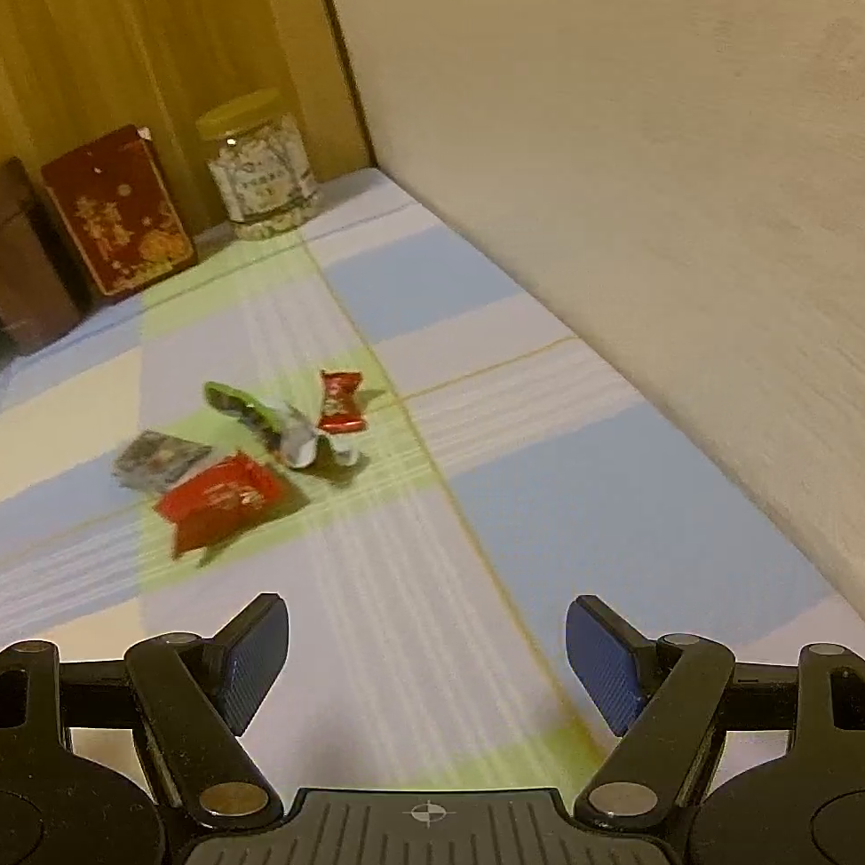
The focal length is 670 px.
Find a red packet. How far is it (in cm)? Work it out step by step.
Pixel: (342, 416)
Opposite edges: (341, 372), (341, 432)
Span in pixels = 432 − 372 = 60 px
Real span ≈ 3.7 cm
Distance = focal length × real span ÷ span in pixels = 670 × 3.7 ÷ 60 = 41.3 cm
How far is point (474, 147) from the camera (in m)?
0.441
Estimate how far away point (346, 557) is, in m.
0.318
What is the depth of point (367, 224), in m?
0.603
